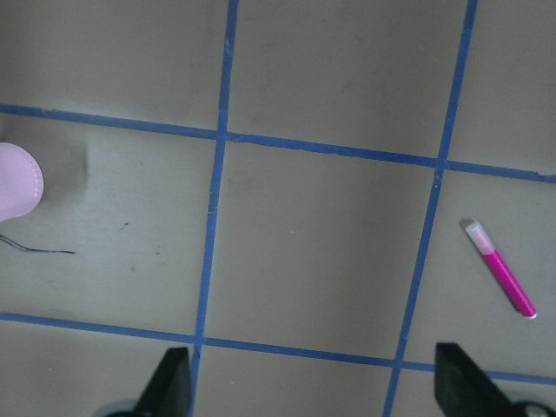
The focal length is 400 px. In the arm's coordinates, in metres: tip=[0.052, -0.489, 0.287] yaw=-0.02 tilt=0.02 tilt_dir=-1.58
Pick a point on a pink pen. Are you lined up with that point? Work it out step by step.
Pink pen: pixel (500, 269)
Spot straight below the gripper: (291, 227)
Gap right in the picture ≈ 0.233 m
Gap up in the picture ≈ -0.053 m
Picture right, in the arm's axes = (cos(yaw), sin(yaw)) = (cos(-0.02), sin(-0.02)) = (1.000, -0.020)
Picture up, in the arm's axes = (-sin(yaw), cos(yaw)) = (0.020, 1.000)
Move = gap right × picture right + gap up × picture up = 0.233 × (1.000, -0.020) + (-0.053) × (0.020, 1.000) = (0.232, -0.058) m
New position = tip + move = (0.052, -0.489) + (0.232, -0.058) = (0.284, -0.547) m
Length of the move = √(0.232² + (-0.058)²) = 0.239 m
Lined up (within 0.02 m)? 0.239 ≥ 0.02, so no
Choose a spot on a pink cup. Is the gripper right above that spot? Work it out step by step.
Pink cup: pixel (22, 184)
Spot straight below the gripper: (291, 227)
Gap right in the picture ≈ -0.272 m
Gap up in the picture ≈ 0.058 m
Picture right, in the arm's axes = (cos(yaw), sin(yaw)) = (cos(-0.02), sin(-0.02)) = (1.000, -0.020)
Picture up, in the arm's axes = (-sin(yaw), cos(yaw)) = (0.020, 1.000)
Move = gap right × picture right + gap up × picture up = -0.272 × (1.000, -0.020) + 0.058 × (0.020, 1.000) = (-0.271, 0.063) m
New position = tip + move = (0.052, -0.489) + (-0.271, 0.063) = (-0.219, -0.426) m
Length of the move = √((-0.271)² + 0.063²) = 0.278 m
Lined up (within 0.02 m)? 0.278 ≥ 0.02, so no
